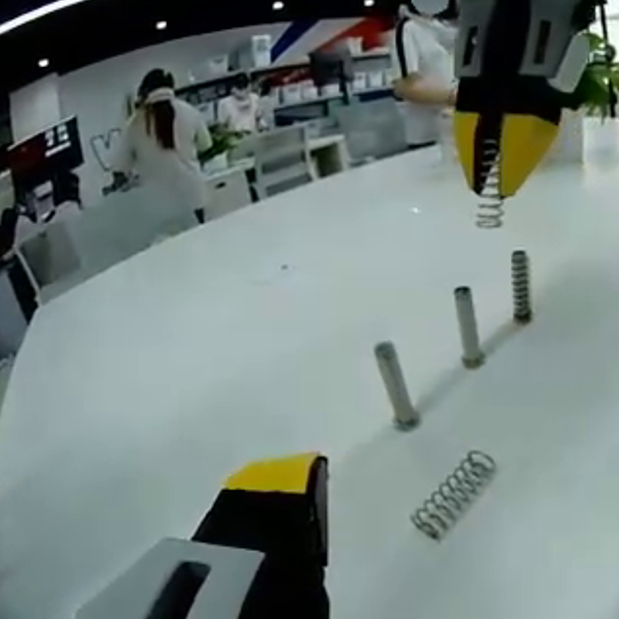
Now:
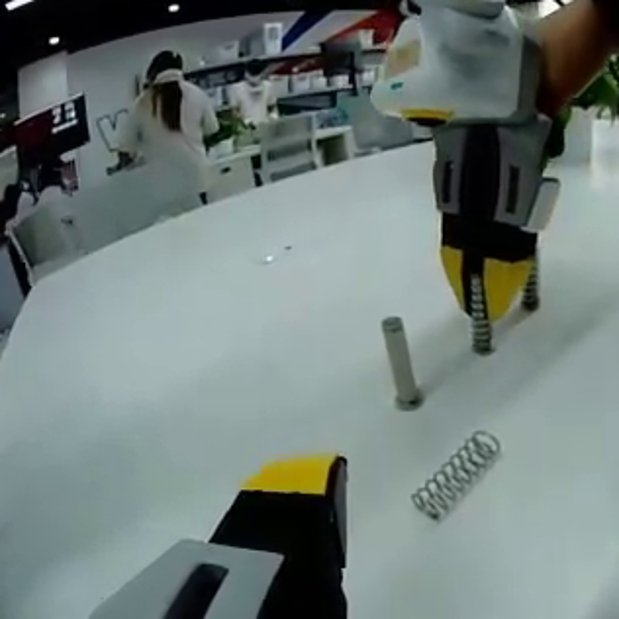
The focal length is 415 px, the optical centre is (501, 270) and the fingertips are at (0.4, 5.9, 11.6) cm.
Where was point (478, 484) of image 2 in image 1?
[475, 501]
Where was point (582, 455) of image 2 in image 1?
[578, 468]
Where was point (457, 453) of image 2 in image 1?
[453, 473]
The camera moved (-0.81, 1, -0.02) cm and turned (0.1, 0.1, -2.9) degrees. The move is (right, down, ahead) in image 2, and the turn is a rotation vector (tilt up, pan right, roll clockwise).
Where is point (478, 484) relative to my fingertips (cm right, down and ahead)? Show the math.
In image 1: (475, 501)
Lens distortion: too large to triangulate
Estimated depth ≈ 18.3 cm
Right of the camera ≈ -1.1 cm
Down from the camera ≈ 10.4 cm
Offset = (right, down, depth) − fingertips = (-1.1, 10.4, 18.3) − (0.4, 5.9, 11.6) = (-1.5, 4.5, 6.7) cm
Would the fingertips close on that exact spot? no
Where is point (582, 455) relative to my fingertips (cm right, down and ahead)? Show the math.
In image 1: (578, 468)
Lens distortion: too large to triangulate
Estimated depth ≈ 19.6 cm
Right of the camera ≈ 4.2 cm
Down from the camera ≈ 9.5 cm
Offset = (right, down, depth) − fingertips = (4.2, 9.5, 19.6) − (0.4, 5.9, 11.6) = (3.8, 3.6, 8.0) cm
Would the fingertips close on that exact spot? no
